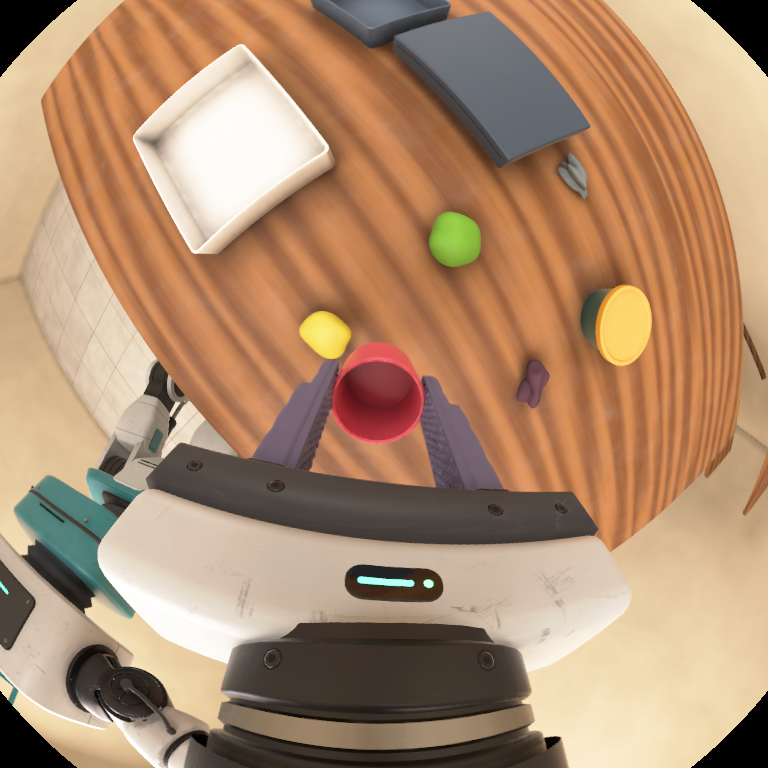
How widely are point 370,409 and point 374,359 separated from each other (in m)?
0.07

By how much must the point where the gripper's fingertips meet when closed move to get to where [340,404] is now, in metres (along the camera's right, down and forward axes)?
(-0.026, 0.014, -0.007)

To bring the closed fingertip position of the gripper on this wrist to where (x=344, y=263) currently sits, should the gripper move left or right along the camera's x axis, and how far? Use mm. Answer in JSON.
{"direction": "left", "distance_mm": 35}

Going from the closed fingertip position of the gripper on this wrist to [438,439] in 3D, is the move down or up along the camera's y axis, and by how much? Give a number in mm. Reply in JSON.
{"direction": "down", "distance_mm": 27}

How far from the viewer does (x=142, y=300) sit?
277mm

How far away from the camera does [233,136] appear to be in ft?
0.69

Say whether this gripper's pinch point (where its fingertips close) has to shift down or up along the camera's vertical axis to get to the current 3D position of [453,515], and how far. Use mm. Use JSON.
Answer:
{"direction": "down", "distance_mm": 33}

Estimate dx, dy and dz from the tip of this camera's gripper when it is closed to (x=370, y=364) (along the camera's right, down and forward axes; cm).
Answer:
(-0.6, -1.5, 1.4)

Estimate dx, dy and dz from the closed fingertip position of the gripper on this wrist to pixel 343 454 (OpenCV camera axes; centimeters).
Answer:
(-4.7, 8.7, 15.1)

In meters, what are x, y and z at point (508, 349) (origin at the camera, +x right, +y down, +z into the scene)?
(0.139, -0.039, 0.310)

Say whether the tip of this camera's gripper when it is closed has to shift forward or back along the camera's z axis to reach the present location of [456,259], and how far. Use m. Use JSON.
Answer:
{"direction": "forward", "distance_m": 0.036}

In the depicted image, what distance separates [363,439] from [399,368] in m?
0.06

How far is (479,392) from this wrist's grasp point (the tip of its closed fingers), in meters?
0.17

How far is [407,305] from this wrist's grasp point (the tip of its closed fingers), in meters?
0.12

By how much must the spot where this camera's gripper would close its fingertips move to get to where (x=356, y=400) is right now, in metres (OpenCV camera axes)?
(-0.018, 0.013, 0.024)

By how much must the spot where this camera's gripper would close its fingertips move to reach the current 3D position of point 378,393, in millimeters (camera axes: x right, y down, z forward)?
(-1, 7, 22)

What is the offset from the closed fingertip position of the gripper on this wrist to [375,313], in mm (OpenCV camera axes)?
(-5, -72, 87)

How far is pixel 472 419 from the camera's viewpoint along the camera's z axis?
1.125 feet

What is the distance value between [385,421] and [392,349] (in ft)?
0.17

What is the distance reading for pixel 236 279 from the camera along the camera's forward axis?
276mm
